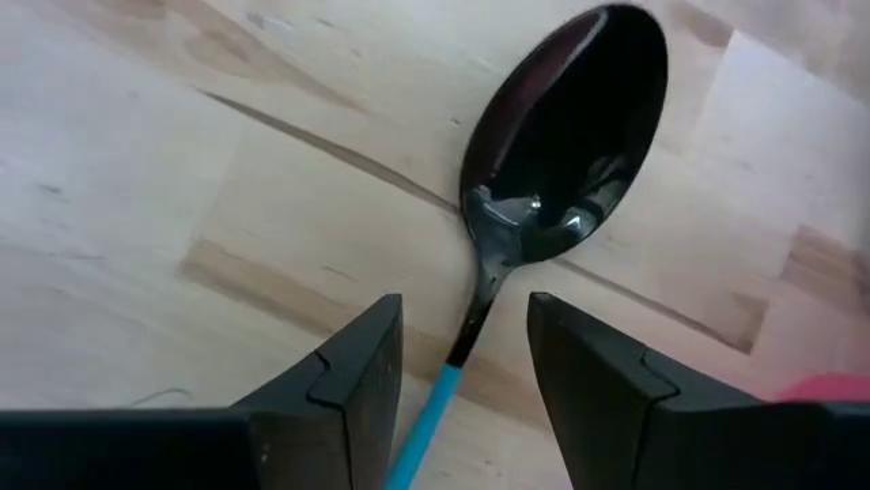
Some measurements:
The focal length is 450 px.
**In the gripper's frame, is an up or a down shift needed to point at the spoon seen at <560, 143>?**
Up

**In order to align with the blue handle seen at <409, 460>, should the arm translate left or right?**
Left

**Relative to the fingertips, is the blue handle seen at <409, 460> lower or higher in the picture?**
Lower

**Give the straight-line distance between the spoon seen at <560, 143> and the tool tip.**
About 4.7 centimetres

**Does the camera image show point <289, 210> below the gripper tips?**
No

